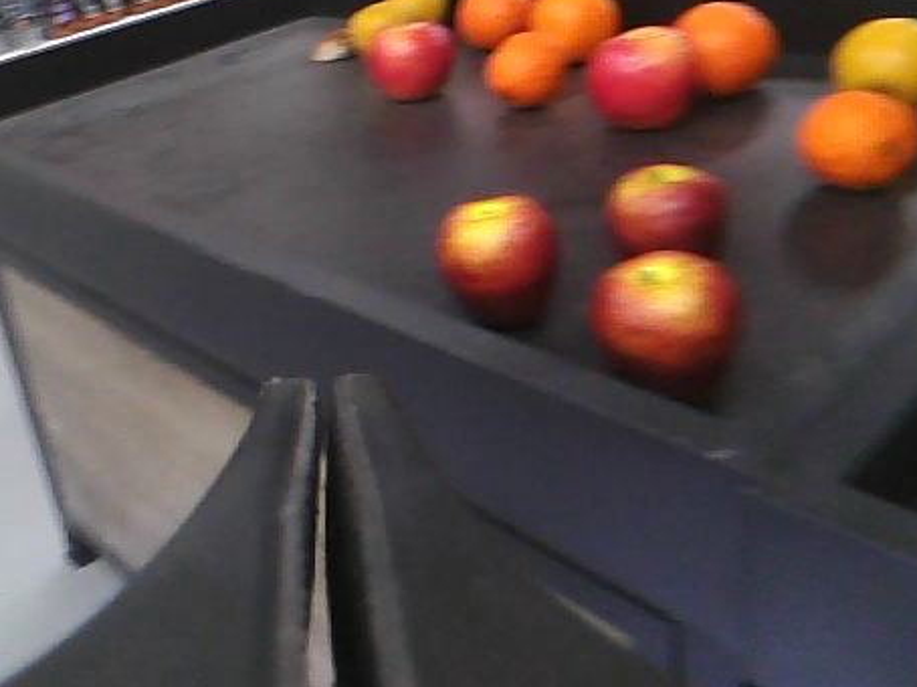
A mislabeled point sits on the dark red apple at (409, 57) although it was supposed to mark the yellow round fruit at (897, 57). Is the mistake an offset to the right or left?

left

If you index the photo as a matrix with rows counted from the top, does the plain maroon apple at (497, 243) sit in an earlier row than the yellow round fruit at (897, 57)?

no

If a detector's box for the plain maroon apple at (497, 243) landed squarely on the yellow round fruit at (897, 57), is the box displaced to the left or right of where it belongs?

right

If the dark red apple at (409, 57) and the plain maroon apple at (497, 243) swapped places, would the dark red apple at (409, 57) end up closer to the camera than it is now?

yes

